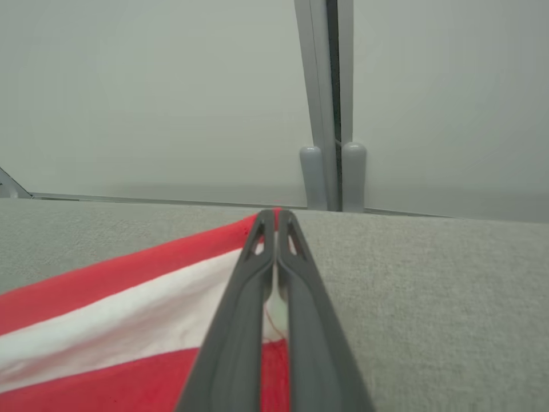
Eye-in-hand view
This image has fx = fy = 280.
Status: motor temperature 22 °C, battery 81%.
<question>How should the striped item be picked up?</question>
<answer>Pinch an edge and lift gently.</answer>
<question>What's the distance between point (542, 396) and the vertical post at (329, 115)?</question>
<answer>about 14.8 inches</answer>
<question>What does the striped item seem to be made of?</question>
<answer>It seems to be made of soft fabric.</answer>
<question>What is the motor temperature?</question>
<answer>The motor temperature is 22 °C.</answer>
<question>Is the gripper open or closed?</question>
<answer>The gripper looks closed, with its fingertips together.</answer>
<question>Find the depth of the vertical post at (329, 115).</question>
<answer>about 16.3 inches</answer>
<question>What's the distance from my viewpoint to point (452, 213)?</question>
<answer>about 19.5 inches</answer>
<question>What is the depth value of point (413, 293)?</question>
<answer>about 6.0 inches</answer>
